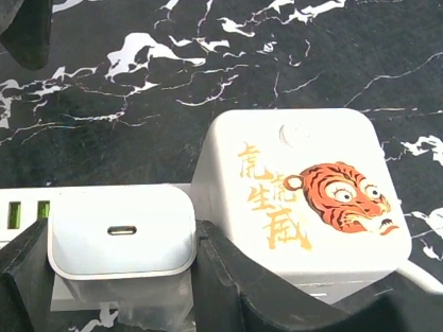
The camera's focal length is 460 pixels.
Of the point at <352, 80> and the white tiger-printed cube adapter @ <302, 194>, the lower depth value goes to the white tiger-printed cube adapter @ <302, 194>.
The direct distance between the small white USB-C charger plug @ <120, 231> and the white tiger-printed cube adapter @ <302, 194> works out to 55 millimetres.
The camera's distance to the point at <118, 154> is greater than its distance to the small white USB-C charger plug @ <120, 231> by 108 millimetres.
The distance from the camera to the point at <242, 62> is 277 millimetres.
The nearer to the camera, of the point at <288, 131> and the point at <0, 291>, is the point at <0, 291>.
